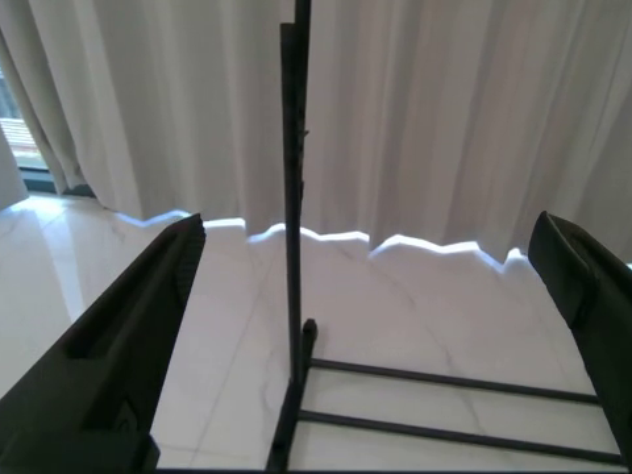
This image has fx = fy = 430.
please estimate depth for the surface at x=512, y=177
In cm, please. 125.1 cm
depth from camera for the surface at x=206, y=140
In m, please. 1.374 m
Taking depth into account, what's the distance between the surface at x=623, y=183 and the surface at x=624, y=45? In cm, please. 40.2 cm
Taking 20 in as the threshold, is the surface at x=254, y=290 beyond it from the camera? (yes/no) yes
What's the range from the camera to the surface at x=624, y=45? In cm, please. 103.0 cm
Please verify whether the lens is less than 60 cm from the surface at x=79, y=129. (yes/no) no
